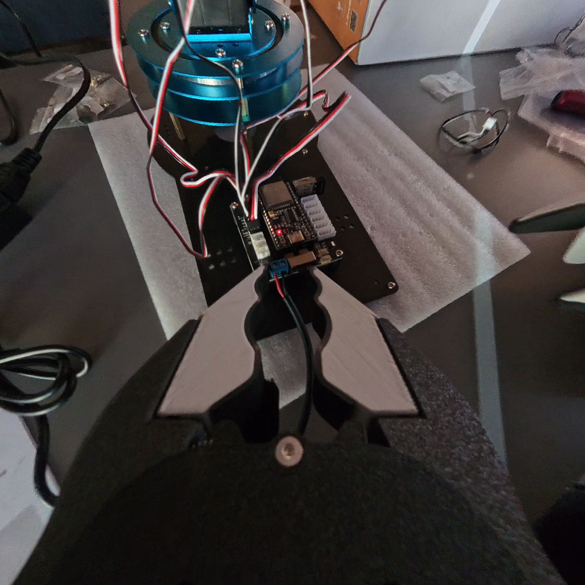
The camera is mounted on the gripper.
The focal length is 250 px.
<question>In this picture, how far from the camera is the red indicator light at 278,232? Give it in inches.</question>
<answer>around 6.0in</answer>
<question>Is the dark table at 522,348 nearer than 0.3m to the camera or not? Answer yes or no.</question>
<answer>yes</answer>
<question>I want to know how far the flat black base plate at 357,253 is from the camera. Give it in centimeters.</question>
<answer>around 18.6cm</answer>
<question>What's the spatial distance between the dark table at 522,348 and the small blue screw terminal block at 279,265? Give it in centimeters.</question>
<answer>around 18.2cm</answer>
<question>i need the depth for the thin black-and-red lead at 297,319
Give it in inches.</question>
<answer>around 6.1in</answer>
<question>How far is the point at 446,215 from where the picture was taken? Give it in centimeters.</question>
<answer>around 21.5cm</answer>
